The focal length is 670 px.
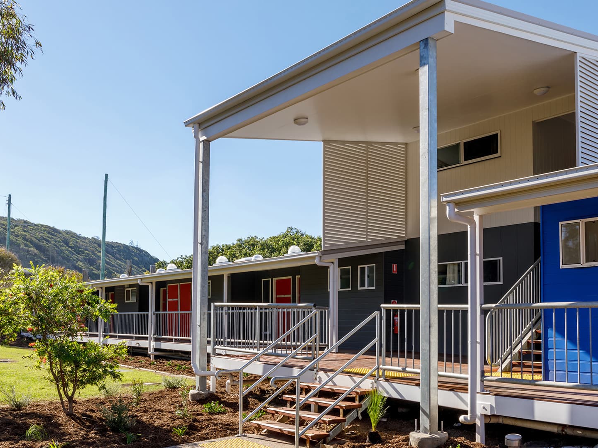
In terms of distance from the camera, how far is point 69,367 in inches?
416

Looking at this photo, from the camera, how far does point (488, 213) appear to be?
28.1ft

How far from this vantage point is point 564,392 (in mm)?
8009

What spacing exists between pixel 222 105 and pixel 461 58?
4.90 metres

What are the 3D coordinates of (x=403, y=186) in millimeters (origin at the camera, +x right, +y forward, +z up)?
(2484, 15709, 895)

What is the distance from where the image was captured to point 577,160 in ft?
30.8

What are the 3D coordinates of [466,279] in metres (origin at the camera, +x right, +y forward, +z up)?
(3.47, 13.59, -1.16)

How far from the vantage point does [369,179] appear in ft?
52.4

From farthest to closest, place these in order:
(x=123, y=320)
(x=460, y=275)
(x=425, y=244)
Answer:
(x=123, y=320) > (x=460, y=275) > (x=425, y=244)

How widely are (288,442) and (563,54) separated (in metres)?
6.88

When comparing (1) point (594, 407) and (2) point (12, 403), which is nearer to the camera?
(1) point (594, 407)

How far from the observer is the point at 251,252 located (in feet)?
199

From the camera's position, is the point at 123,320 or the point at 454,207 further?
the point at 123,320

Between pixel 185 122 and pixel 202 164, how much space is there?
1.21 meters

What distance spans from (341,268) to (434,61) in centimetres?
891

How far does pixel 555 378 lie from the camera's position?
27.4 ft

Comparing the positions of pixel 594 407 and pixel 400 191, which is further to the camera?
pixel 400 191

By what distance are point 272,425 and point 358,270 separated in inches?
299

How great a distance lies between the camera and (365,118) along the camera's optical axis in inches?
535

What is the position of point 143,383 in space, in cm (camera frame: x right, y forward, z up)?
(-329, 1436, -339)

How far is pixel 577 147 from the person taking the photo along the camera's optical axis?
944cm

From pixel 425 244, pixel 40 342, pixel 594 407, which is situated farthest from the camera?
pixel 40 342

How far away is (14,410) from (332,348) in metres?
5.54
